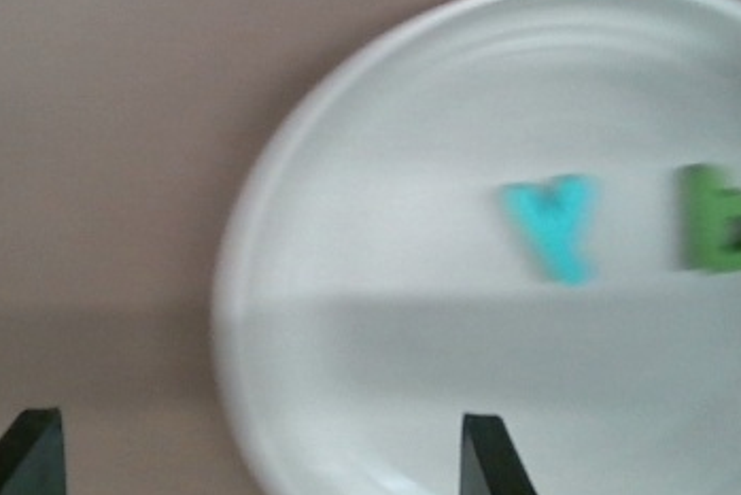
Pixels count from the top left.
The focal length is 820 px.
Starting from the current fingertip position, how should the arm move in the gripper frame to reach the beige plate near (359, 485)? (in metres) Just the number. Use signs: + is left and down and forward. (-0.024, +0.058, +0.088)
